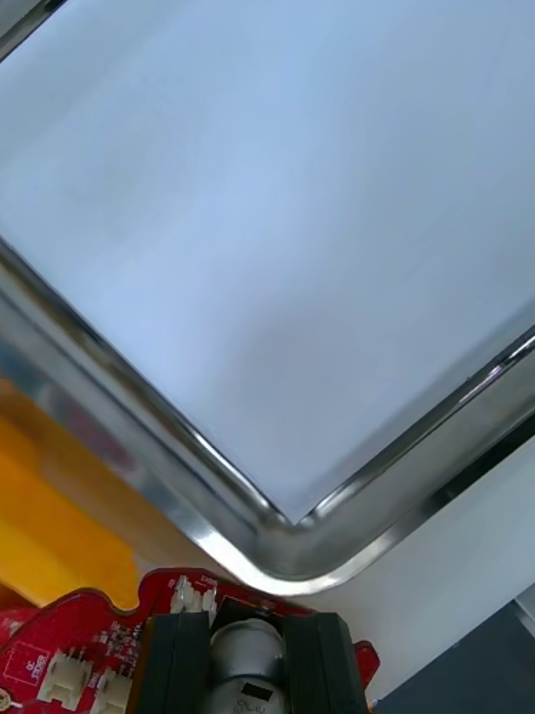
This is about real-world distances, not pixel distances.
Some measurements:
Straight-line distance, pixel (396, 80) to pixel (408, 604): 25.7 centimeters.
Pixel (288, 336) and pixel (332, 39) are 10.9 centimeters apart.
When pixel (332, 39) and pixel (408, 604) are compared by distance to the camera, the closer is pixel (332, 39).
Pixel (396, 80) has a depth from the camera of 20.7 centimeters.
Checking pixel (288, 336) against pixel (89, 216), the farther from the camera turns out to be pixel (288, 336).
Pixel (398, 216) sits 22.4 centimeters from the camera.
